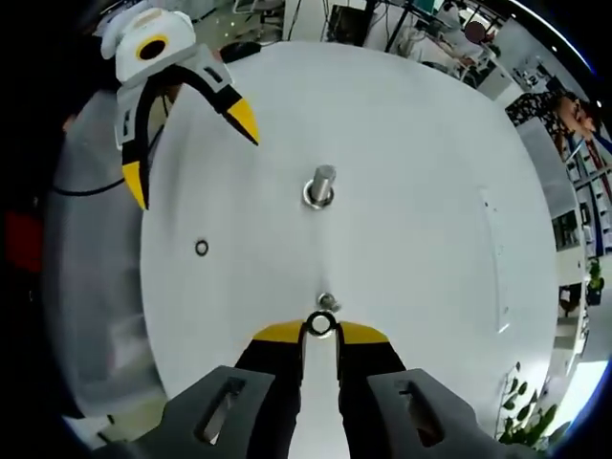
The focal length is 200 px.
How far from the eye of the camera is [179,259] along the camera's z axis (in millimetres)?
207

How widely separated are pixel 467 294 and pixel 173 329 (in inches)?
16.42

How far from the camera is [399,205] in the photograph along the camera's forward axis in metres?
0.256

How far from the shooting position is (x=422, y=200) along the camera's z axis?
0.264m

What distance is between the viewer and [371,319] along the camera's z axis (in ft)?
0.716

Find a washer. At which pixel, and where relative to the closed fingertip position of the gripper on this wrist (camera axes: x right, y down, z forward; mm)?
(320, 324), offset (1, -4, -4)

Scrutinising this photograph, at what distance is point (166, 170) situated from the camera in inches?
8.98

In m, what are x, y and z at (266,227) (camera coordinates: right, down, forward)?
(-0.054, -0.008, 0.228)

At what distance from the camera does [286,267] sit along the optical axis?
0.221 m

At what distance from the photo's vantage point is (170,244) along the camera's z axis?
209 millimetres

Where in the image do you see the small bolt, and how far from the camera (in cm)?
[327,302], 20.0 cm

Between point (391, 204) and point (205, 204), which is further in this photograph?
point (391, 204)

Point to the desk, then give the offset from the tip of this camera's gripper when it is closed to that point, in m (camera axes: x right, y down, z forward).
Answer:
(430, 143), offset (0.207, -0.225, 0.170)

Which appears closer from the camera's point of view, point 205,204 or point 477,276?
point 205,204

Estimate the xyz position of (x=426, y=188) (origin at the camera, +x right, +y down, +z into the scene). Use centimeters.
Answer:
(17.3, -6.9, 27.0)

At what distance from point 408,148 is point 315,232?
0.694ft

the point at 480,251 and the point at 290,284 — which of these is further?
the point at 480,251

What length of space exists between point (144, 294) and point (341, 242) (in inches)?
10.52

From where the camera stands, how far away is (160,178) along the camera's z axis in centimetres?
22.4

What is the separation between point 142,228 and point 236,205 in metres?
0.147
